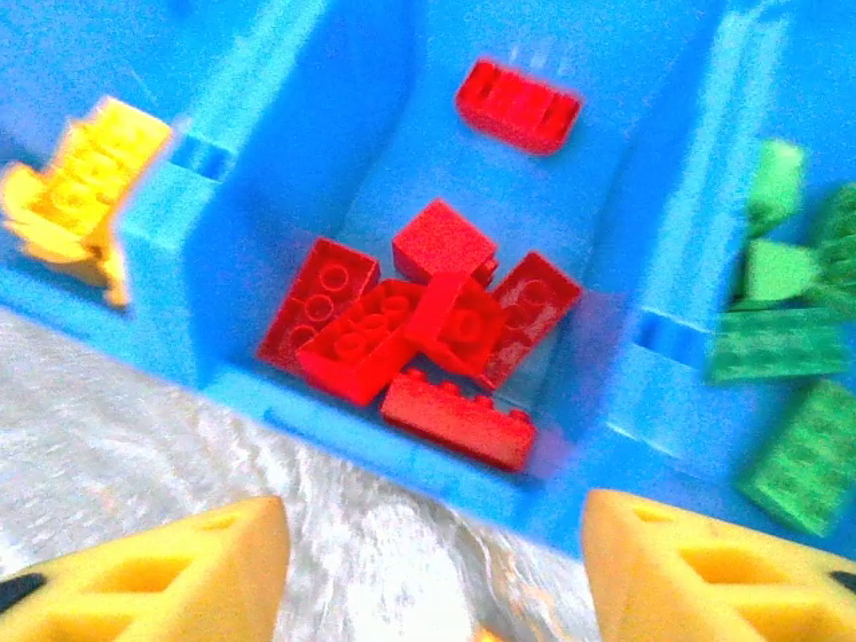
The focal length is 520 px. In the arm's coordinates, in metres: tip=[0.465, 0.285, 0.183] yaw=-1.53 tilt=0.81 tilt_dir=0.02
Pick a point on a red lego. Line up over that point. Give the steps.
Red lego: pixel (503, 103)
Going straight down, the gripper lands at: (431, 522)
Gap right in the picture ≈ 0.044 m
Gap up in the picture ≈ 0.209 m
Picture right, in the arm's axes = (cos(yaw), sin(yaw)) = (cos(-1.53), sin(-1.53)) = (0.041, -0.999)
Picture up, in the arm's axes = (-sin(yaw), cos(yaw)) = (0.999, 0.041)
Move = gap right · picture right + gap up · picture up = 0.044 · (0.041, -0.999) + 0.209 · (0.999, 0.041) = (0.211, -0.035) m
New position = tip + move = (0.465, 0.285) + (0.211, -0.035) = (0.676, 0.250) m
Length of the move = √(0.211² + (-0.035)²) = 0.214 m
Lined up before moving (within 0.02 m)? 0.214 ≥ 0.02, so no
